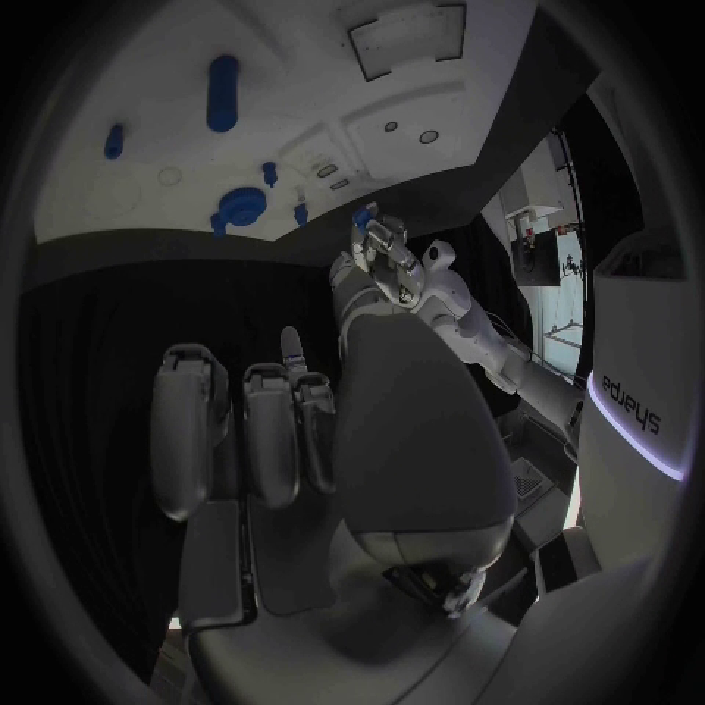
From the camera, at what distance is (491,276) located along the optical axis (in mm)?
1131

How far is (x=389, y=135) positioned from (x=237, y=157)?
0.500ft

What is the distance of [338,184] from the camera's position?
228 millimetres

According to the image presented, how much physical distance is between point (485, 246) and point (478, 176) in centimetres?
116.5

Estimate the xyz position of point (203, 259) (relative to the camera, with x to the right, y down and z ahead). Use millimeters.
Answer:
(-317, -160, 343)

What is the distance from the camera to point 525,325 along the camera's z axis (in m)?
1.17

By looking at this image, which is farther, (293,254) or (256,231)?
(293,254)

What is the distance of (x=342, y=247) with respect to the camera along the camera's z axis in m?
0.59

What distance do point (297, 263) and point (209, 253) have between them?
0.36 meters

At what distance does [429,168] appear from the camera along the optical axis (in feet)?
0.74

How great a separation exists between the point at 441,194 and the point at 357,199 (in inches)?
7.07

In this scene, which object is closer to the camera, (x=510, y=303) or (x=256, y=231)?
(x=256, y=231)

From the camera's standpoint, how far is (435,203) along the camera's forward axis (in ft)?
1.21

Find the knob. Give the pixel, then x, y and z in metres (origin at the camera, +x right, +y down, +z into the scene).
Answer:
[240, 204], at (-0.130, -0.140, 0.190)

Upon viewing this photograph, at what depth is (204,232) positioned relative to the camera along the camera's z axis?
232 mm

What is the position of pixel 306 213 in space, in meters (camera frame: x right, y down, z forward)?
(-0.066, -0.171, 0.275)

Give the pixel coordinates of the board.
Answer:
[162,163]

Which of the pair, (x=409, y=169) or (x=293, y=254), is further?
(x=293, y=254)

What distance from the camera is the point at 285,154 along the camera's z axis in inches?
5.97
